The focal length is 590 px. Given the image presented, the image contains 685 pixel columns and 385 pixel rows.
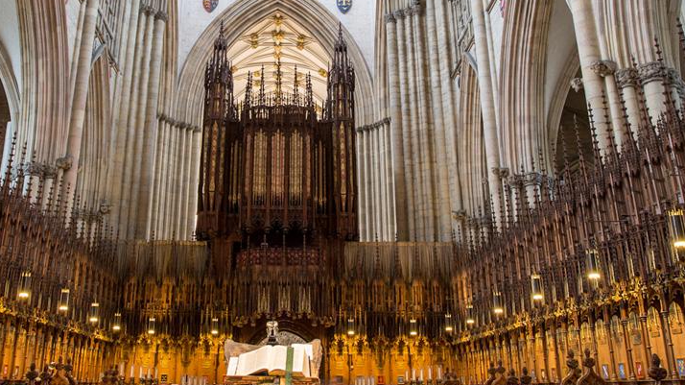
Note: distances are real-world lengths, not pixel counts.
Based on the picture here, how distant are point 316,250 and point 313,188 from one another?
98.2 inches

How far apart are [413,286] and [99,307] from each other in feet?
31.6

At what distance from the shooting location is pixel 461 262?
18475mm

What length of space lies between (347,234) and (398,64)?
9.35m

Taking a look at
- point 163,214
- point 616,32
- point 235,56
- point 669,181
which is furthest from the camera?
point 235,56

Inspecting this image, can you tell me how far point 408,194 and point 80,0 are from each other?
1423cm

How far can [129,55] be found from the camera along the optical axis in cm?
2319

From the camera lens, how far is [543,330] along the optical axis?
1321 cm

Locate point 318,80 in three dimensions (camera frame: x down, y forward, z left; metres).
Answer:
(-8.26, 43.64, 1.77)

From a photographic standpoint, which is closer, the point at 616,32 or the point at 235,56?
the point at 616,32

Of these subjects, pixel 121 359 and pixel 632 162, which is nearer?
pixel 632 162

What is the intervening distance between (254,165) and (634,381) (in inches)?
562

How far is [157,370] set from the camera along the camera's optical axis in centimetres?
1758

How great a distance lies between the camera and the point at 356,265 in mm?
19421

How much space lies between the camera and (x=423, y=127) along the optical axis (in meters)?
24.2

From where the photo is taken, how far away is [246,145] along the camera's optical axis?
21441 mm

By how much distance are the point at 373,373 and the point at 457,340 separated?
2.75 metres

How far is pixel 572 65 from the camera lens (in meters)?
19.9

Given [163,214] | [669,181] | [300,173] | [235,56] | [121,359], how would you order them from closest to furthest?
[669,181] → [121,359] → [300,173] → [163,214] → [235,56]

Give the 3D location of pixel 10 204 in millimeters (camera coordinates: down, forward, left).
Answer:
(256, 11688, 6856)

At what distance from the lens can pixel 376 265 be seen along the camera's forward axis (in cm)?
1941

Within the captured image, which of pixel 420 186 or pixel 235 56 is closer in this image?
pixel 420 186

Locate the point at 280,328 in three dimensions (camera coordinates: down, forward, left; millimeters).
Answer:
(4340, 18645, 1979)
